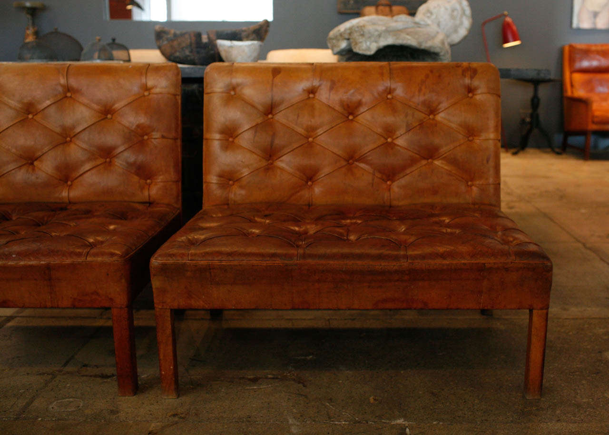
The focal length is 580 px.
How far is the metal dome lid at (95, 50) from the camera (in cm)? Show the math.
Endpoints: (80, 58), (114, 58)
True span ≈ 15.0 cm
Span in pixels = 114 − 80 = 34 px
Distance from the camera = focal length × true span / span in pixels = 580 × 15.0 / 34 = 255.9 cm
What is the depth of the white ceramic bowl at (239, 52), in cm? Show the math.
Endpoints: (217, 49), (260, 50)
True span ≈ 16.2 cm
Span in pixels = √((260 − 217)² + (50 − 49)²) = 43 px
Distance from the camera = focal length × true span / span in pixels = 580 × 16.2 / 43 = 218.5 cm
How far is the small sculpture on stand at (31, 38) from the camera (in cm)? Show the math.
Endpoints: (33, 1), (37, 61)
True span ≈ 27.5 cm
Span in pixels = √((37 − 33)² + (61 − 1)²) = 60 px
Distance from the camera = focal length × true span / span in pixels = 580 × 27.5 / 60 = 265.8 cm
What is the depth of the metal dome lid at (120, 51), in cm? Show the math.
Endpoints: (112, 37), (125, 62)
True span ≈ 13.2 cm
Span in pixels = √((125 − 112)² + (62 − 37)²) = 28 px
Distance from the camera = focal length × true span / span in pixels = 580 × 13.2 / 28 = 273.4 cm
